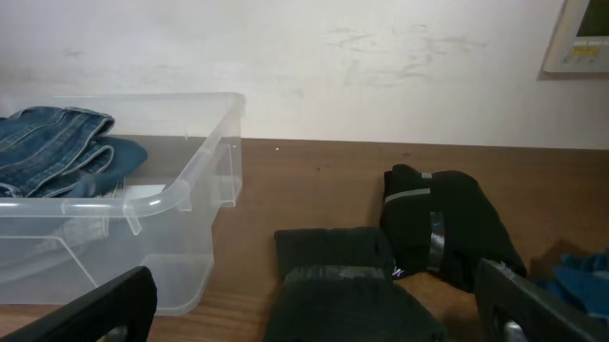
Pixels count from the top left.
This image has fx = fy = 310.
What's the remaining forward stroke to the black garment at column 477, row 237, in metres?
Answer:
0.170 m
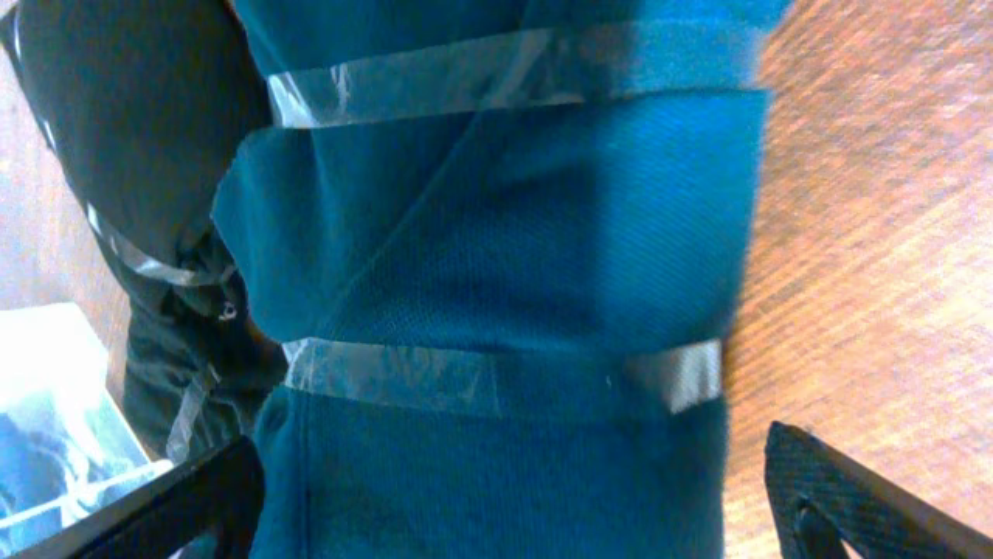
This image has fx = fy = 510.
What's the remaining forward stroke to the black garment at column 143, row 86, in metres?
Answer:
0.125 m
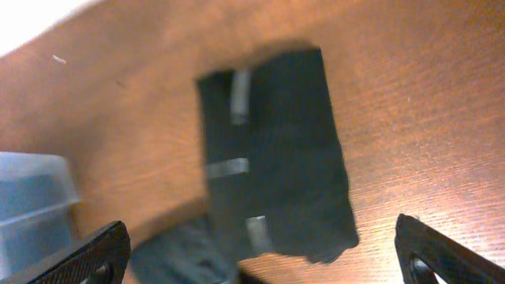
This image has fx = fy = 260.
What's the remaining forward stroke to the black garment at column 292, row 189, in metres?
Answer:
0.099 m
